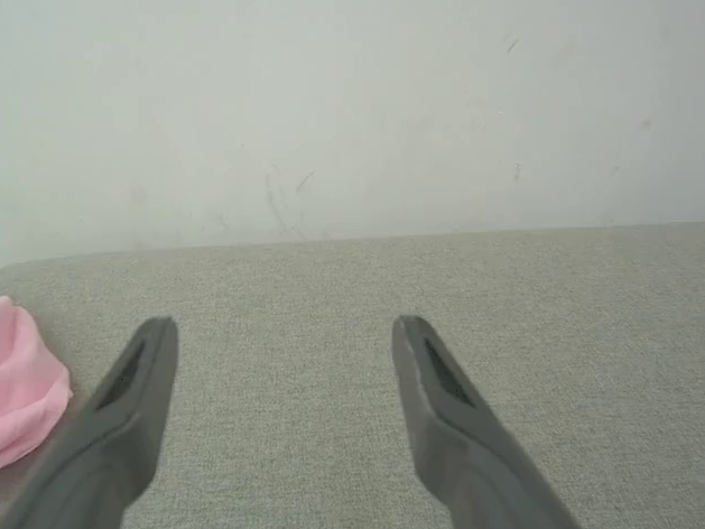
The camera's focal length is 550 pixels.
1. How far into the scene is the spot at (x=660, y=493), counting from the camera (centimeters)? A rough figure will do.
approx. 25 cm
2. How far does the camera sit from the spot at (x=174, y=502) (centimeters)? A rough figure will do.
approx. 25 cm
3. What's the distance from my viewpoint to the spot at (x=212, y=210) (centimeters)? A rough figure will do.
approx. 60 cm
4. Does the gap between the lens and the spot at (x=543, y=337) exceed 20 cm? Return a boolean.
true
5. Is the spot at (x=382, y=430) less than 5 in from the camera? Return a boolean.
false
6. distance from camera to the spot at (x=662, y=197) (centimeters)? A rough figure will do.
approx. 64 cm
